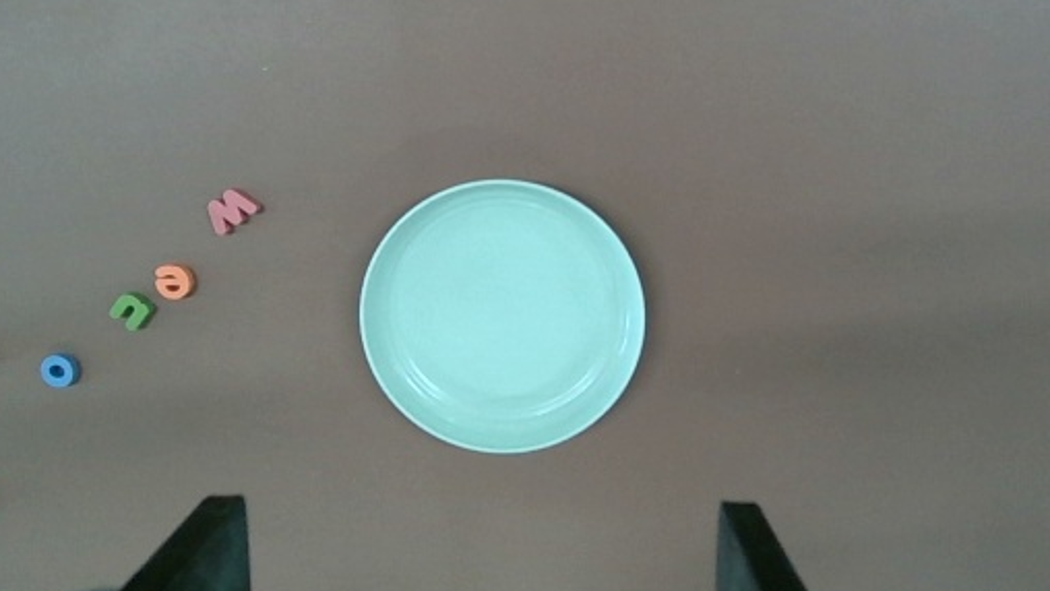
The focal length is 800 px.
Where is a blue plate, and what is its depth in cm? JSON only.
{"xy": [503, 313], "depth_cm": 57.6}
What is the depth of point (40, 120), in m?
0.56
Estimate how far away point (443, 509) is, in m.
0.61
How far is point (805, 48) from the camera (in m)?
0.54
